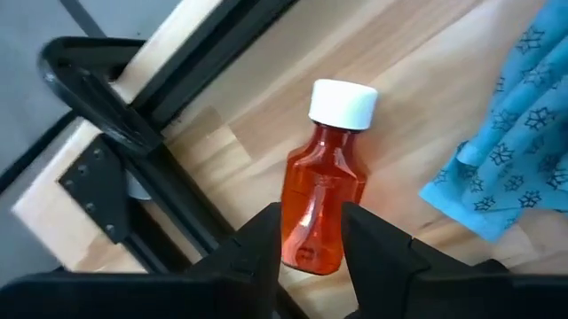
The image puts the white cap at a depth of 128 mm.
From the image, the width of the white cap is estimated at 20 mm.
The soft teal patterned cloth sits 126 mm from the camera.
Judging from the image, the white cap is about 29 mm long.
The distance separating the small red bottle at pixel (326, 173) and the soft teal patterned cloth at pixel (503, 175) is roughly 78 mm.
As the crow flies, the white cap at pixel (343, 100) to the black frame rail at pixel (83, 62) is 152 mm.
